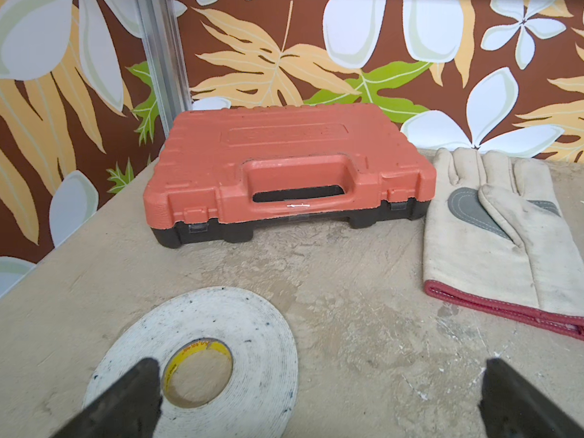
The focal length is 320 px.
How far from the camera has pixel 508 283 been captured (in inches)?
9.77

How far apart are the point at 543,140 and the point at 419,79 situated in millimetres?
205

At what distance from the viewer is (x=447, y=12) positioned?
38.1cm

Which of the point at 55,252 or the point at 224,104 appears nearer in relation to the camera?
the point at 55,252

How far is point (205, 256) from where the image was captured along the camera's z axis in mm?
296

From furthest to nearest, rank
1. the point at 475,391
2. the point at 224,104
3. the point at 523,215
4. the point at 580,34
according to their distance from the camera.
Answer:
the point at 224,104
the point at 580,34
the point at 523,215
the point at 475,391

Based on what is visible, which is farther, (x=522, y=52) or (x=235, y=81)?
(x=235, y=81)

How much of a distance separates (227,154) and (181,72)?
257mm

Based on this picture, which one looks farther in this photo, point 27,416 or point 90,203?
point 90,203

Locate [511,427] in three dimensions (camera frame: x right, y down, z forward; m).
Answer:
(0.056, 0.049, 0.081)

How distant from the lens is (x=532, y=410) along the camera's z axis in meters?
0.07

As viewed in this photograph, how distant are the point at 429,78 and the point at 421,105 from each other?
0.120ft

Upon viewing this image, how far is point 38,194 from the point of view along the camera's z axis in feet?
1.12

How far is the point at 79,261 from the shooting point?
29.7 cm

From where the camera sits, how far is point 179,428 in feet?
0.62

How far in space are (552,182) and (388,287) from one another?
284 millimetres

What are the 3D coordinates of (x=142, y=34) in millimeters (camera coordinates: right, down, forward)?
(-202, -238, 449)

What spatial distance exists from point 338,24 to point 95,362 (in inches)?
16.78

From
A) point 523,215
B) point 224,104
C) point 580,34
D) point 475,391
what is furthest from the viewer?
point 224,104

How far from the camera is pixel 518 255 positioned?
26.7 cm

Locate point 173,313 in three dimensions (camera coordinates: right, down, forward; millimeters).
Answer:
(-81, 61, 241)

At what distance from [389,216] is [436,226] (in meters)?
0.04

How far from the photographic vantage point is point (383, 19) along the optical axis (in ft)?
1.32
